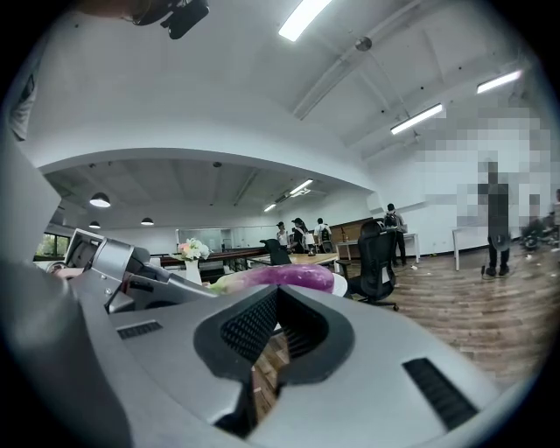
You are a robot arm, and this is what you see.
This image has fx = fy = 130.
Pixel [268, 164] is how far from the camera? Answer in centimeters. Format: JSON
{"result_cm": 176.1}
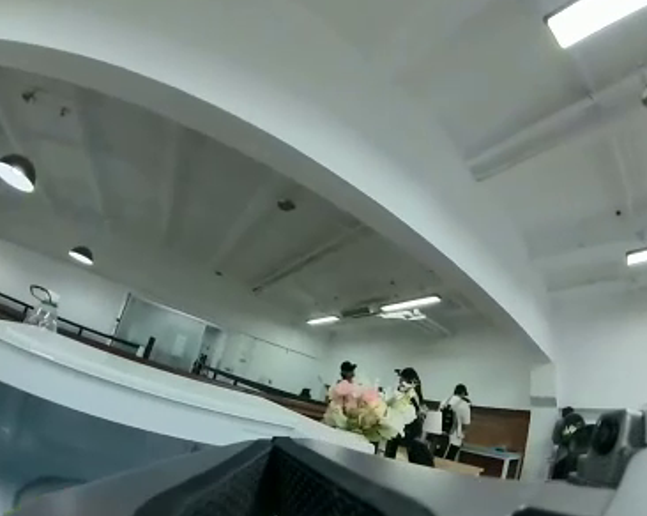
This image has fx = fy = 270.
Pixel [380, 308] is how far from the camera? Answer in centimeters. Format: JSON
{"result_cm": 472.0}
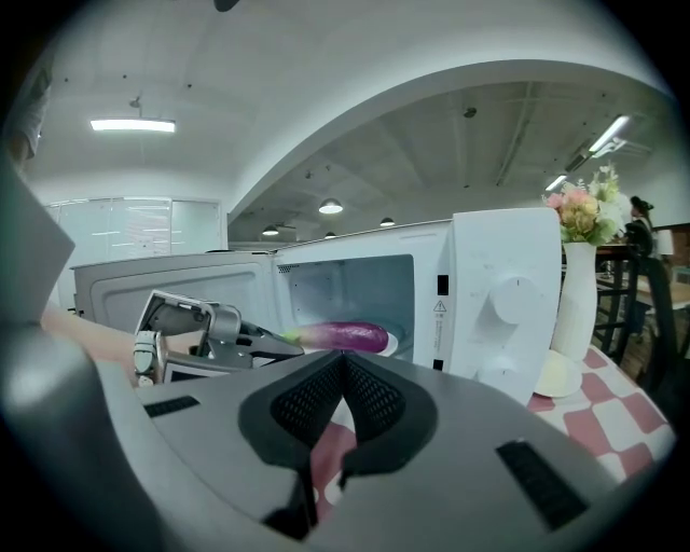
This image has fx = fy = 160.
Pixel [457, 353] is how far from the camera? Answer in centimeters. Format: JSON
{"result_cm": 12.6}
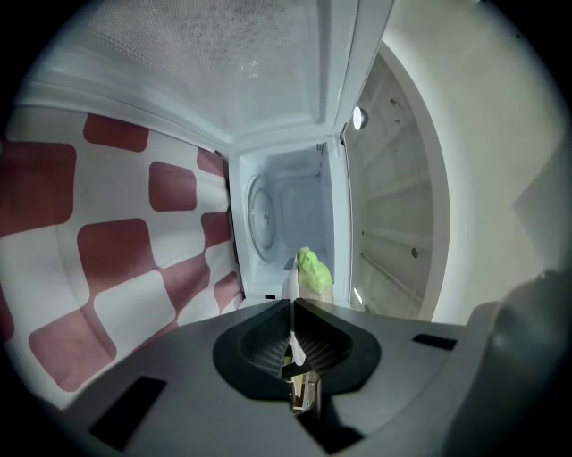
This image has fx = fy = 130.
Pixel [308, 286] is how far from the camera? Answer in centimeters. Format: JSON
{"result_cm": 11.2}
